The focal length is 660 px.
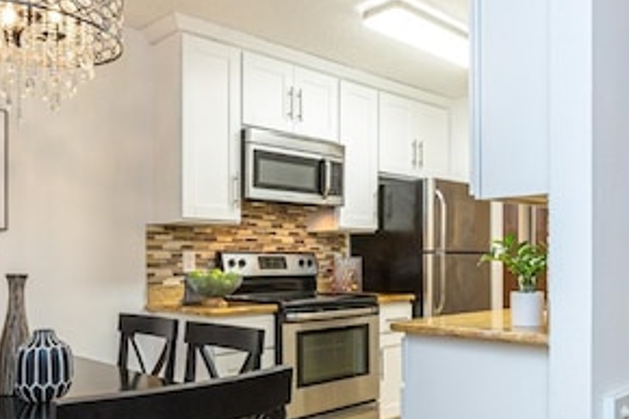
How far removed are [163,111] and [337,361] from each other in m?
1.71

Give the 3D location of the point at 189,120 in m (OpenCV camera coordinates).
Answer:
(-0.66, -0.47, 3.73)

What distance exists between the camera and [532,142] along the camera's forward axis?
2.05 meters

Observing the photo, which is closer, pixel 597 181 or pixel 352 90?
pixel 597 181

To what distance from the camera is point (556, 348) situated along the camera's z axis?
1870mm

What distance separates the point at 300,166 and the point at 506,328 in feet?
7.19

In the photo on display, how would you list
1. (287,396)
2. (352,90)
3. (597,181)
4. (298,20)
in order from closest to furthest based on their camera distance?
(287,396) → (597,181) → (298,20) → (352,90)

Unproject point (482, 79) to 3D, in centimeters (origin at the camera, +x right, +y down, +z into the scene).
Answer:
(56, -43, 220)

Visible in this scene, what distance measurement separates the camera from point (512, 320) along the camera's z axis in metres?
2.30

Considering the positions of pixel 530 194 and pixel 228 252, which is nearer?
pixel 530 194

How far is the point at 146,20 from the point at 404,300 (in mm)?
2265

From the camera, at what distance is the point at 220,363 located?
337 cm

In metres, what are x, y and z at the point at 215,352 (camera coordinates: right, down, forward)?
(-0.50, 0.75, 3.42)

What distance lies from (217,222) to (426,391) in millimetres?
1896

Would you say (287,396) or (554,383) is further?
(554,383)

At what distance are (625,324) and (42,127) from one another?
288 centimetres

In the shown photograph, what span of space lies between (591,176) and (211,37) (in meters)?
2.54

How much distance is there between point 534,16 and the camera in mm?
2071

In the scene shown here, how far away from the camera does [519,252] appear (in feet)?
7.68

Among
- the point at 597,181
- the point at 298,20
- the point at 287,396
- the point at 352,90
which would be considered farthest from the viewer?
the point at 352,90

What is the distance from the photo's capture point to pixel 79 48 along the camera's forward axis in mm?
2448

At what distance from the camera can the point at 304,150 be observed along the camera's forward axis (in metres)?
4.18

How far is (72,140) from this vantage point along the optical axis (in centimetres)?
361
